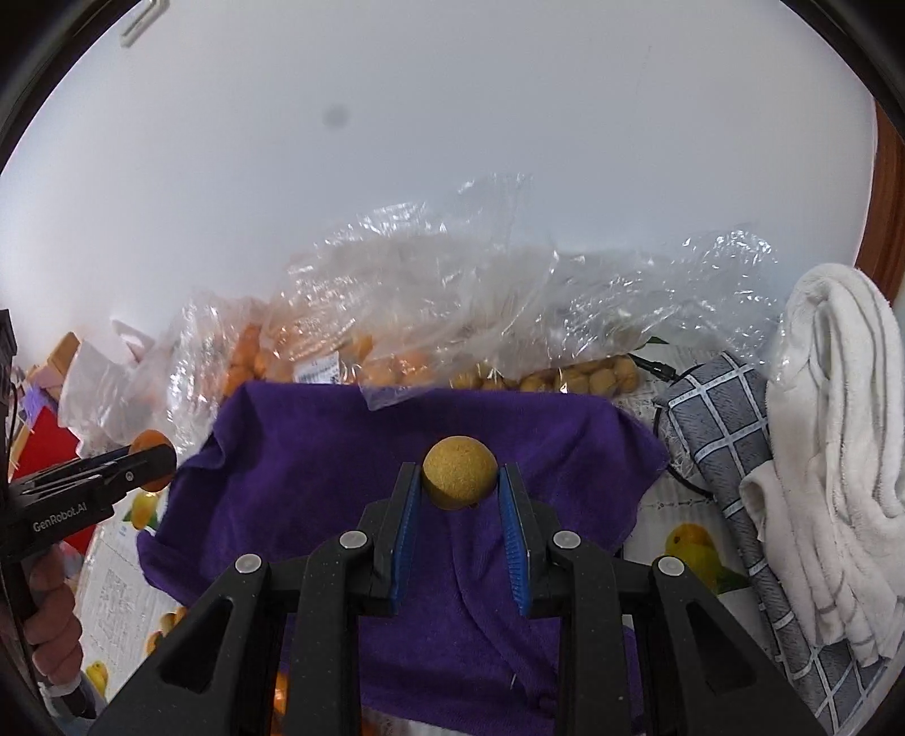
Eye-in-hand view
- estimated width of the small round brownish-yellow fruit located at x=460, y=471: 3 cm
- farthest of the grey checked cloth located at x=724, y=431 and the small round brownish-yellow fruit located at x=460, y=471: the grey checked cloth
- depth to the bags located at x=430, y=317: 27 cm
